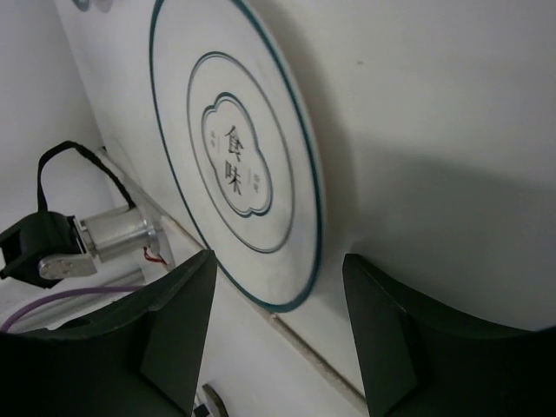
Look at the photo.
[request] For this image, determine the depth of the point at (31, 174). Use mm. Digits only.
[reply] 692
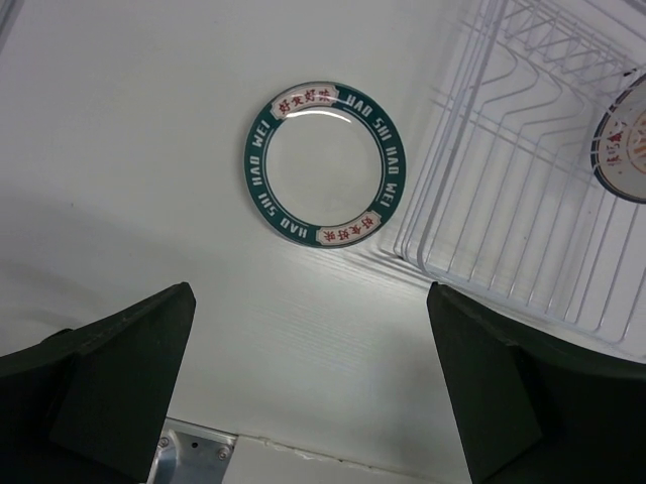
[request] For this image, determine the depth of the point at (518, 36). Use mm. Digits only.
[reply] 503
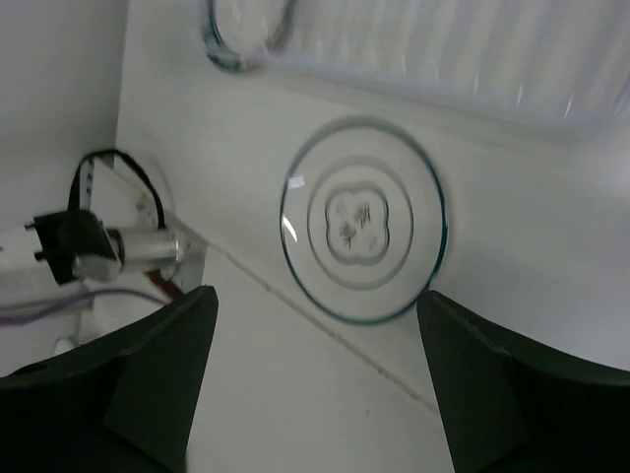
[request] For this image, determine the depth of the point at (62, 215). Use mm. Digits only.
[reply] 466
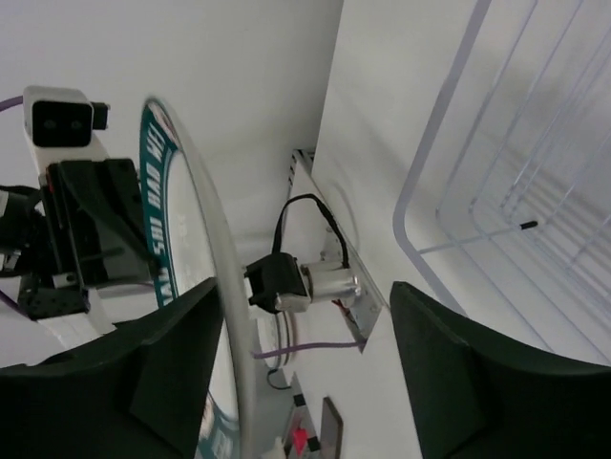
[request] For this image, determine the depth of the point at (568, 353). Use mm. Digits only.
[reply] 291
